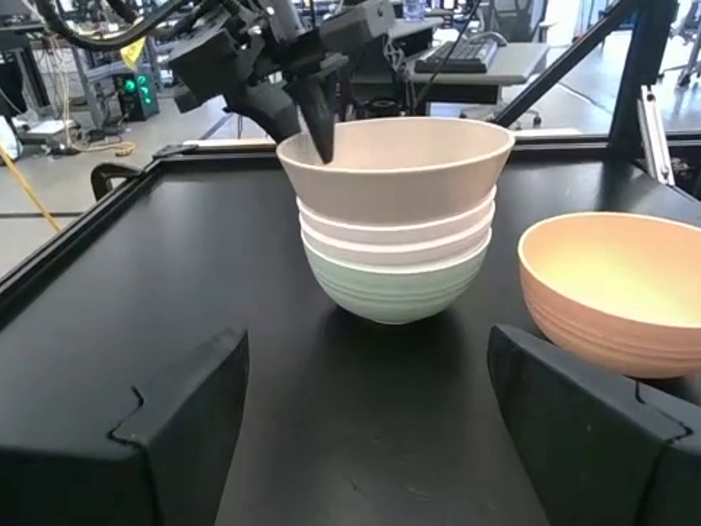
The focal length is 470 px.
(1) Is the separation between the point at <19, 341> and the camera under 60 cm?
Options: No | Yes
Solution: Yes
(2) distance camera the point at <63, 218>
Options: 101.0 cm | 61.4 cm | 166.3 cm | 273.7 cm
Solution: 273.7 cm
(3) Let me know the depth of the point at <139, 113>.
Options: 788.9 cm | 1327.6 cm | 468.7 cm
Solution: 468.7 cm
(4) Taking the point at <320, 76> as the reference, how far behind it is the point at <244, 240> in depth?
Options: 19.9 cm | 28.2 cm
Solution: 19.9 cm
(5) How far into the scene is the point at <433, 268>, counting from the camera?
Options: 48.2 cm | 21.0 cm | 73.1 cm | 31.8 cm
Solution: 31.8 cm
(6) How far is the point at <244, 240> away from the point at <310, 313>?
Options: 23.4 cm | 11.6 cm | 8.2 cm | 16.5 cm
Solution: 16.5 cm
